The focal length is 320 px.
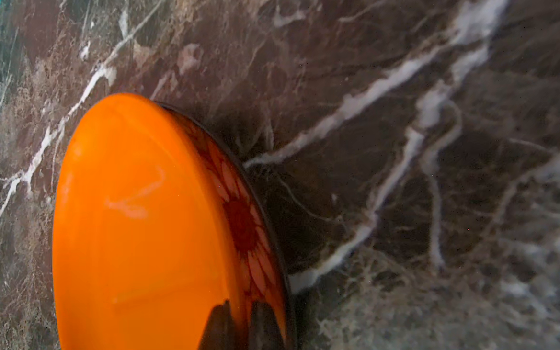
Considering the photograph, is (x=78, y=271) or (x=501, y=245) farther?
(x=78, y=271)

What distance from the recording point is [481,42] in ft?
0.310

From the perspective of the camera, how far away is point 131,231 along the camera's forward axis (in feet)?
0.507

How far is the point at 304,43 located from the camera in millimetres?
118

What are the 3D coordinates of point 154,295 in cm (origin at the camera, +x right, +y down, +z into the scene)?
(-5.9, 5.2, 15.0)

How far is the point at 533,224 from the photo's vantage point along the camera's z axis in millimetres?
95

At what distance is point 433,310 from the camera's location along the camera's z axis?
0.108 meters

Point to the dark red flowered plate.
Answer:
[241, 222]

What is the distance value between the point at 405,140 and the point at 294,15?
5.8 centimetres

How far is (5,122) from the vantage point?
250 mm

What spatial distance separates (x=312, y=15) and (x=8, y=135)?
11.05 inches

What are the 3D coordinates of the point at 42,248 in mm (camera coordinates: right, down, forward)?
(-179, 52, 228)

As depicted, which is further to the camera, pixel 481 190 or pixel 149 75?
pixel 149 75

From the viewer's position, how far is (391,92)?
0.106 metres

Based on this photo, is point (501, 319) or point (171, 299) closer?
point (501, 319)

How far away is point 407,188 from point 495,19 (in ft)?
0.161

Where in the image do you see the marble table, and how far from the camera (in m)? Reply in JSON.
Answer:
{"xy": [402, 43], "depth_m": 0.103}

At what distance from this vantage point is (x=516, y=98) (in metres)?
0.093

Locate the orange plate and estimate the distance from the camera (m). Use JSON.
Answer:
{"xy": [138, 256], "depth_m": 0.154}
